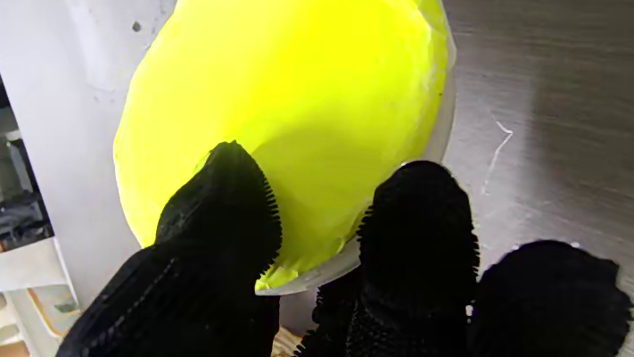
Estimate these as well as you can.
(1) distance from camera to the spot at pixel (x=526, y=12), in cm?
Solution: around 14.1 centimetres
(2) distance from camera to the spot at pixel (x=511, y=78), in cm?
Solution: around 14.9 centimetres
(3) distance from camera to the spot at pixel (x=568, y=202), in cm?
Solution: around 14.6 centimetres
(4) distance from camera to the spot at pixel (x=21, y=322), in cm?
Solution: around 88.8 centimetres
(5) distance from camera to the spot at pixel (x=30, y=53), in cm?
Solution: around 56.6 centimetres
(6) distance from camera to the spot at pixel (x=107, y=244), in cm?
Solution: around 57.7 centimetres
